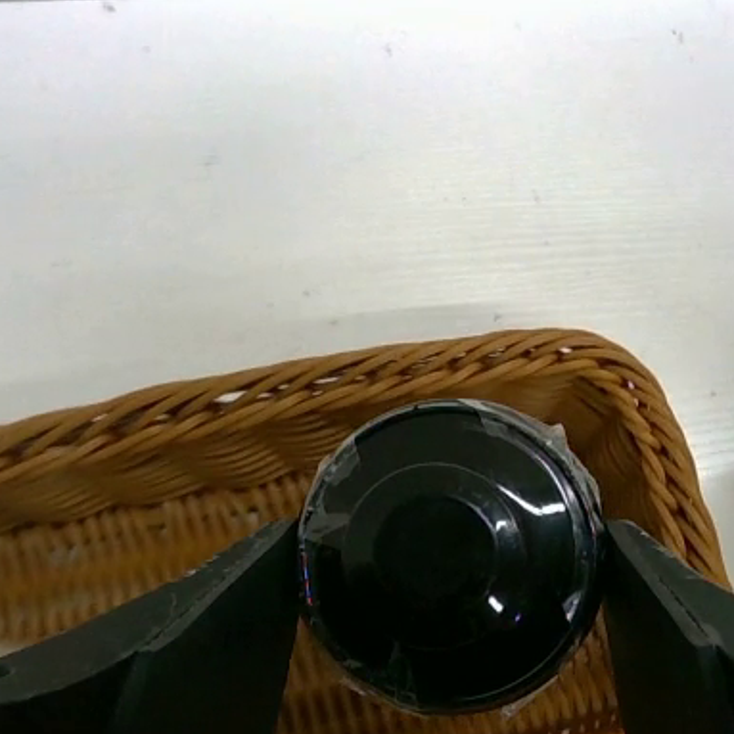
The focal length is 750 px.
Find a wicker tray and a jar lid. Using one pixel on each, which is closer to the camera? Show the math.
Wicker tray: at (18, 529), depth ≈ 25.1 cm
Jar lid: at (453, 526), depth ≈ 12.8 cm
Comparison: 12.8 < 25.1
Closer to the camera: jar lid
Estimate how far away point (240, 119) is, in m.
0.307
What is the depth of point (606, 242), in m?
0.315
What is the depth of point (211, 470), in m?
0.245
